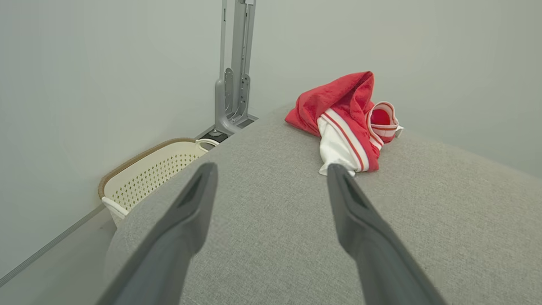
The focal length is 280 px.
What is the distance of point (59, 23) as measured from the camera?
40.6cm

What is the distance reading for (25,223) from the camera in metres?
0.452

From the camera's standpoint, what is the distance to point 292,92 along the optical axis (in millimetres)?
912

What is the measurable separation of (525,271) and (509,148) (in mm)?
560

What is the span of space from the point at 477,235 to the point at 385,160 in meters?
0.145

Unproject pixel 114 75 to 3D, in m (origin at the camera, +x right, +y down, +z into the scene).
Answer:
(-0.306, -0.151, 0.524)

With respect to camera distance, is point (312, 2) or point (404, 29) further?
point (312, 2)

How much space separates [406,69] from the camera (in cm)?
72.7

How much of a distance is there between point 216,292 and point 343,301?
0.110 metres

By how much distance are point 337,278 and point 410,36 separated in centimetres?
66.7

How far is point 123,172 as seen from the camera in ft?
1.957

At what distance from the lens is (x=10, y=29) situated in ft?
1.152

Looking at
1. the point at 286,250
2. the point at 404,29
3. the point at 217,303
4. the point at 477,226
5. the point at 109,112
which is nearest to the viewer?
the point at 217,303

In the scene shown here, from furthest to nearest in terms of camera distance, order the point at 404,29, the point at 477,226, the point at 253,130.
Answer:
the point at 404,29, the point at 253,130, the point at 477,226

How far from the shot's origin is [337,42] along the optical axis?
2.555 ft

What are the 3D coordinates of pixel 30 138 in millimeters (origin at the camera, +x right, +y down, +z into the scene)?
(-389, -23, 421)

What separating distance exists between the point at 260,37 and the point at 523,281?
84.6cm

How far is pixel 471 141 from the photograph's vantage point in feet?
2.380

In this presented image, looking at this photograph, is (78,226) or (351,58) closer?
(78,226)

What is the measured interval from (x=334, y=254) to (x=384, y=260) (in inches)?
8.29

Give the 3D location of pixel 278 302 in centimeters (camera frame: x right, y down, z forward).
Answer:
(0.6, 12.9, 23.1)

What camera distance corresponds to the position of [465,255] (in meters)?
0.278

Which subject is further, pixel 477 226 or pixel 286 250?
pixel 477 226
